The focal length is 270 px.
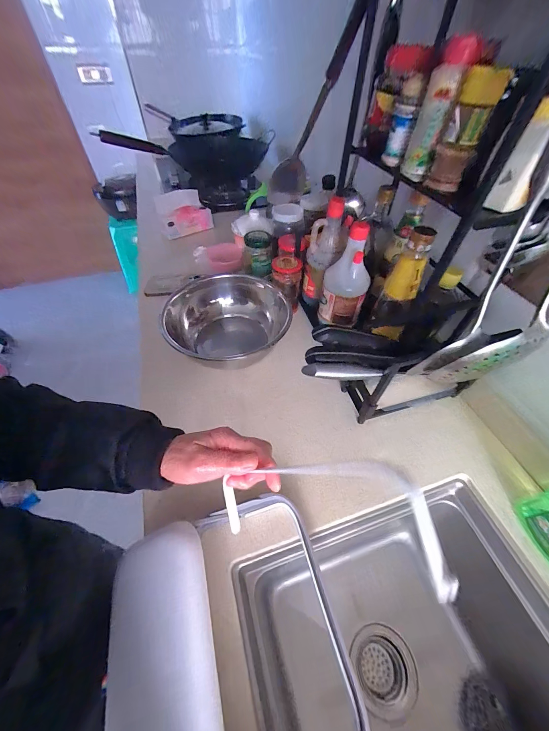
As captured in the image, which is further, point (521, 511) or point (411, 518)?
point (411, 518)

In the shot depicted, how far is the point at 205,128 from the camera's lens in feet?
3.55

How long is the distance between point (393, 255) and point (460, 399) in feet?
0.95

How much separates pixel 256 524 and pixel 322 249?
48.9 cm

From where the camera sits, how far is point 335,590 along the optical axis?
1.636 ft

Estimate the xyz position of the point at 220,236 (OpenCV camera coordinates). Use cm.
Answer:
(-17.3, -41.8, 88.7)

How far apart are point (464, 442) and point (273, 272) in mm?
472

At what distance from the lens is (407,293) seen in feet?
1.39

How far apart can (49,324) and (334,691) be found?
206.5 cm

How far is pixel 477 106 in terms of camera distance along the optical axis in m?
0.28

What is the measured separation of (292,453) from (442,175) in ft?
1.41

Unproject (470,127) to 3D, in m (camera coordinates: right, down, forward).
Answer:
(0.211, -0.256, 0.295)

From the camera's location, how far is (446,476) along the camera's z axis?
1.417ft

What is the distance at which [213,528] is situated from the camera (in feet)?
1.23

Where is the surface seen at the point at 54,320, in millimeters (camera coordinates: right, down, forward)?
(-1354, -276, 1692)

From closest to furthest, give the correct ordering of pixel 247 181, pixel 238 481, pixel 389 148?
pixel 238 481 < pixel 389 148 < pixel 247 181

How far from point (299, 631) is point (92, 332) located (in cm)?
179.8

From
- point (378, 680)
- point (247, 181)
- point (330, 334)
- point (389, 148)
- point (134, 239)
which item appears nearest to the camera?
point (330, 334)

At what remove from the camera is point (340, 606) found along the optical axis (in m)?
0.49

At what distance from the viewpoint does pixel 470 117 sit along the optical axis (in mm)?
288

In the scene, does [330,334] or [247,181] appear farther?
[247,181]

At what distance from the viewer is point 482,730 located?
391 mm

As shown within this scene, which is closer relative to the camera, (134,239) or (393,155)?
(393,155)
